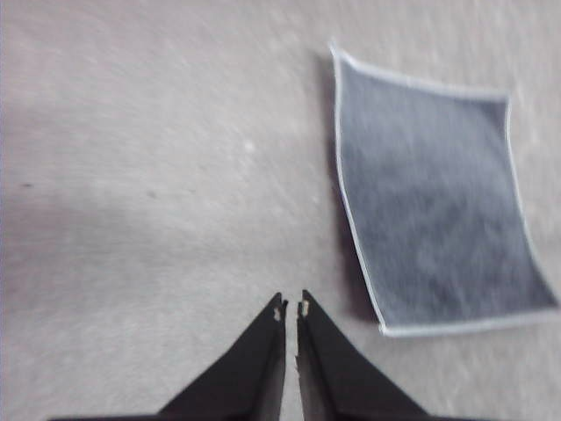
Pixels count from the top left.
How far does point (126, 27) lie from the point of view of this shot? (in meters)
0.311 meters
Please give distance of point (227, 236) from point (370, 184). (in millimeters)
141 millimeters
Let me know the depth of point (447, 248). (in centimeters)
36.5 centimeters
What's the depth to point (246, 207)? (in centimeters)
30.5 centimeters
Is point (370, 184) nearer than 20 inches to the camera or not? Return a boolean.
True
